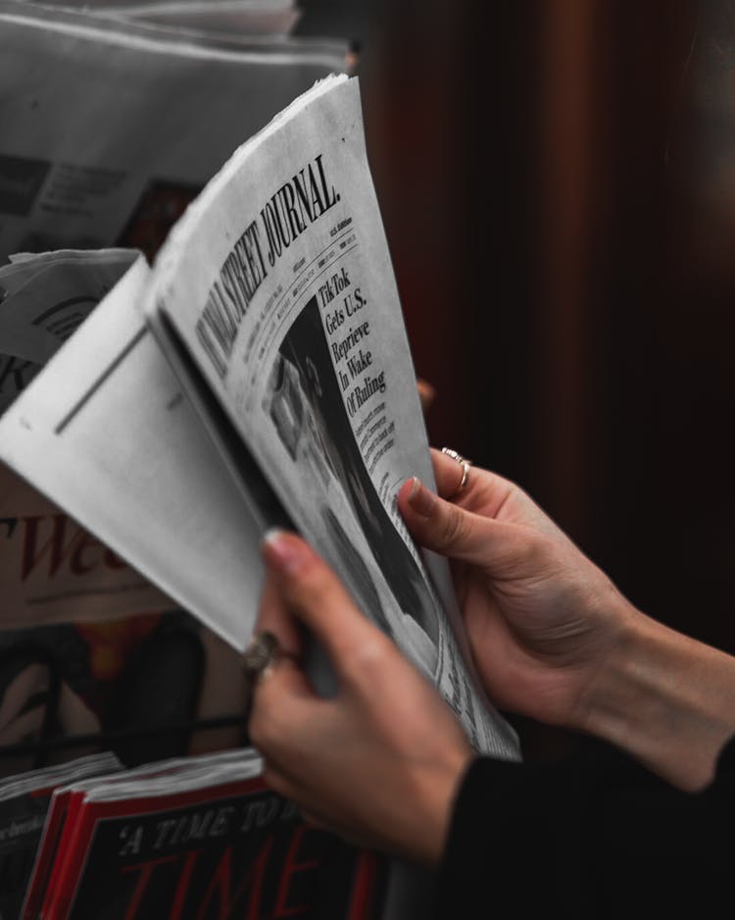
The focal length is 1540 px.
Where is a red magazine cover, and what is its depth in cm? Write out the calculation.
Position in the image: (206, 859)
Edge pixels: (59, 847), (382, 871)
Apparent size = √((382 - 59)² + (871 - 847)²) = 324 px
True size ≈ 17.9 cm
Depth = focal length × true size / apparent size = 1540 × 17.9 / 324 = 85.1 cm
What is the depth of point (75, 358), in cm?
65.3
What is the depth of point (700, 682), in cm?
89.4
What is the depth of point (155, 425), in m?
0.67
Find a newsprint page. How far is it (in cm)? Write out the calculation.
Position in the image: (316, 364)
Edge pixels: (247, 143), (477, 746)
Apparent size = √((477 - 247)² + (746 - 143)²) = 645 px
True size ≈ 31.0 cm
Depth = focal length × true size / apparent size = 1540 × 31.0 / 645 = 74.0 cm
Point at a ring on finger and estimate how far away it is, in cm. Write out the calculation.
Position in the image: (264, 655)
Edge pixels: (245, 673), (278, 641)
Apparent size = √((278 - 245)² + (673 - 641)²) = 46 px
True size ≈ 2.0 cm
Depth = focal length × true size / apparent size = 1540 × 2.0 / 46 = 67.0 cm
